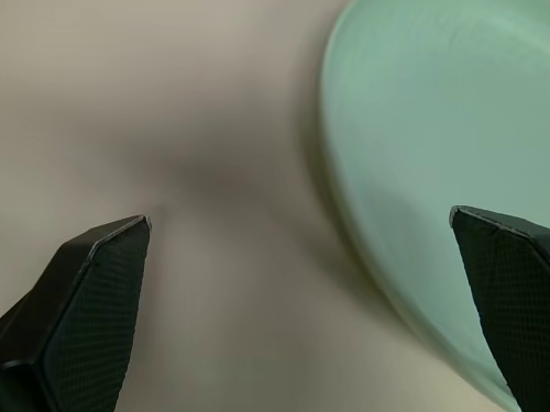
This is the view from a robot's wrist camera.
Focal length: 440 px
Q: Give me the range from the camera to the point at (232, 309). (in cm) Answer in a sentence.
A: The camera sees the point at (232, 309) at a depth of 11.5 centimeters.
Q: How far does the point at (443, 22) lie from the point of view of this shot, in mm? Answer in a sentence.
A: The camera sees the point at (443, 22) at a depth of 190 millimeters.
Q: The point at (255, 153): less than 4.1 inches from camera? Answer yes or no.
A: no
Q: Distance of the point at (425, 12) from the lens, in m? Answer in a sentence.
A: The depth of the point at (425, 12) is 0.186 meters.
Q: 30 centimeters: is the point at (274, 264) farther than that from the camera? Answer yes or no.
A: no
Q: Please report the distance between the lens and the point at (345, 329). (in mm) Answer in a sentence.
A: Relative to the camera, the point at (345, 329) sits at a depth of 121 millimeters.
